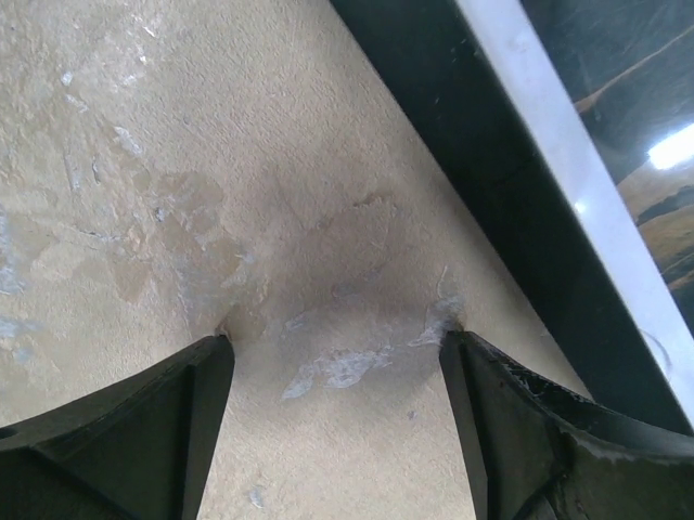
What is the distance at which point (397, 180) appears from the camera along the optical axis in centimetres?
12.5

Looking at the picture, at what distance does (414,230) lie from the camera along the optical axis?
13.1 cm

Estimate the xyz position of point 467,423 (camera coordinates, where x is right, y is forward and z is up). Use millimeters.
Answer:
(34, 131, -46)

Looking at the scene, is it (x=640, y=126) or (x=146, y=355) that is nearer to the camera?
(x=640, y=126)

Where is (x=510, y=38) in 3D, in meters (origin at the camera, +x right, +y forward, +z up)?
(0.038, 0.106, 0.051)

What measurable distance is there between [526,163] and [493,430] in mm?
67

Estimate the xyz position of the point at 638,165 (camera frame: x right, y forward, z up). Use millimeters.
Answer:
(76, 118, 25)

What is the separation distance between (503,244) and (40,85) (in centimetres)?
12.7

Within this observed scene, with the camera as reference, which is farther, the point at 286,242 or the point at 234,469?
the point at 234,469

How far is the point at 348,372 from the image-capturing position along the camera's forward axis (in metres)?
0.15

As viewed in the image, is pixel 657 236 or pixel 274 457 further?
pixel 274 457

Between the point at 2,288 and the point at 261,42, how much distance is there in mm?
108

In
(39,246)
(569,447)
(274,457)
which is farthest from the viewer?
(274,457)

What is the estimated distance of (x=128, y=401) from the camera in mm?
90

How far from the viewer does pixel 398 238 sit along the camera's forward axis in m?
0.13

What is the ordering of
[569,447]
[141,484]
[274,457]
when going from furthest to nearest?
[274,457], [141,484], [569,447]

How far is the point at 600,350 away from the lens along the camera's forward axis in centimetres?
14.6

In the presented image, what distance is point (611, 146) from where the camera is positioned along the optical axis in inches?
4.58

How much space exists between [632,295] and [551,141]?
56 millimetres

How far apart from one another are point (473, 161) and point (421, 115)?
0.060 feet

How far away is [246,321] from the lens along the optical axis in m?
0.15

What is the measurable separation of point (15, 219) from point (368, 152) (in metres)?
0.10

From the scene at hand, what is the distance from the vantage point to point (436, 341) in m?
0.15
